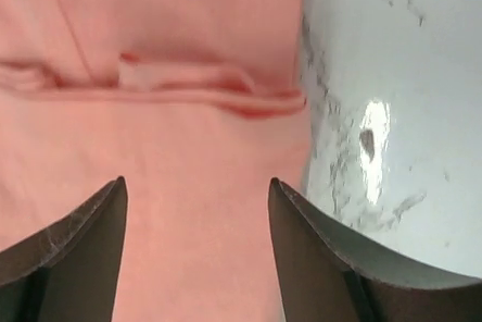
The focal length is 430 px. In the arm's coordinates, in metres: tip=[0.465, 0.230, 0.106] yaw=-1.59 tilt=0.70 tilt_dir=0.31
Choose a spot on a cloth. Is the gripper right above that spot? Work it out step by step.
Cloth: at (118, 9)
Spot straight below the gripper: (232, 146)
Offset right in the picture ≈ -0.063 m
Offset up in the picture ≈ 0.069 m
Picture right, in the arm's axes = (cos(yaw), sin(yaw)) = (cos(-1.59), sin(-1.59)) = (-0.019, -1.000)
Picture up, in the arm's axes = (-sin(yaw), cos(yaw)) = (1.000, -0.019)
Move = offset right * picture right + offset up * picture up = -0.063 * (-0.019, -1.000) + 0.069 * (1.000, -0.019) = (0.070, 0.062) m
Target = tip + move = (0.465, 0.230) + (0.070, 0.062) = (0.535, 0.292) m
Distance to move = sqrt(0.070^2 + 0.062^2) = 0.094 m
Lined up (within 0.02 m)? 0.094 >= 0.02, so no
